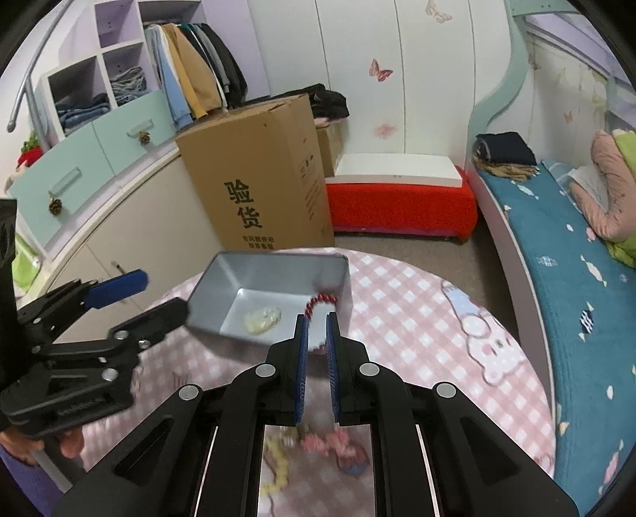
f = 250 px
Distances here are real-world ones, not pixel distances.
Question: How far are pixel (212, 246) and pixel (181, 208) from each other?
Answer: 0.263 meters.

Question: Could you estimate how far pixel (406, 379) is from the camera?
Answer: 0.193 meters.

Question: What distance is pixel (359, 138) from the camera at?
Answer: 1.283 meters.

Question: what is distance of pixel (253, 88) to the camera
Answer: 1.100 meters.

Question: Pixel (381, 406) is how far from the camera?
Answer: 0.061 meters.

